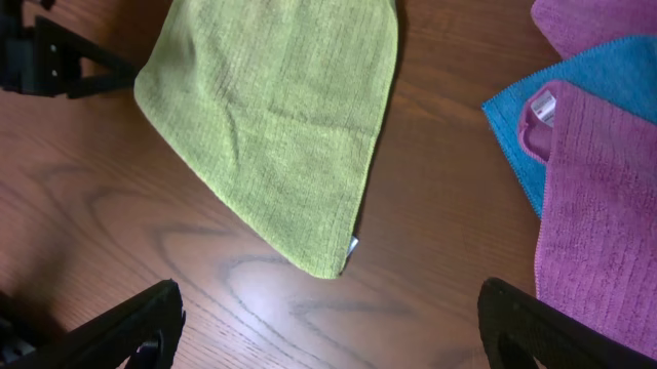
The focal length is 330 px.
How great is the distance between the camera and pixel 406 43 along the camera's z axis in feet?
1.119

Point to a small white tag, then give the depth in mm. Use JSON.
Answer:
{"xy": [353, 244], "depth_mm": 326}

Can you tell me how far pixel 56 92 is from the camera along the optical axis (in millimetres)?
297

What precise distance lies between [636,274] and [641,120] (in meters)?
0.117

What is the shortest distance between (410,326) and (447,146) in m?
0.172

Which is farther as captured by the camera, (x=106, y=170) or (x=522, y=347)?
(x=106, y=170)

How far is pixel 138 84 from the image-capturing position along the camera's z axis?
39.7 centimetres

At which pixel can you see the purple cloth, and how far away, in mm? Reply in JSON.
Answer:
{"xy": [606, 205], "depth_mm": 254}

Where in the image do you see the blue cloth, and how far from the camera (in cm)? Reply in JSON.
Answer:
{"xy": [606, 76], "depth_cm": 27.2}

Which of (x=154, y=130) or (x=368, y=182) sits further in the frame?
(x=154, y=130)

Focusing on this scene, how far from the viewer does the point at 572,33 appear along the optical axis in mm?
288

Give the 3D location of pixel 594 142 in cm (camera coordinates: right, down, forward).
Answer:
(20.5, -3.0, 25.1)

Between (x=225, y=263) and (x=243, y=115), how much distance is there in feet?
0.537

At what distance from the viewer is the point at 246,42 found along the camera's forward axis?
385 mm

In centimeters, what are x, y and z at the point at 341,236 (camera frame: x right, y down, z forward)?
(1.5, 5.1, 32.2)

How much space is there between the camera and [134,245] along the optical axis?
1.276ft

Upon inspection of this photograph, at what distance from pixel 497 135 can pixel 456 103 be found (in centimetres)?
4.9

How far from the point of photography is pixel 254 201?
34.9 centimetres

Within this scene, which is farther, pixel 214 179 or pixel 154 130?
pixel 154 130

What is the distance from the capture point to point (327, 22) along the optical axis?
1.194ft
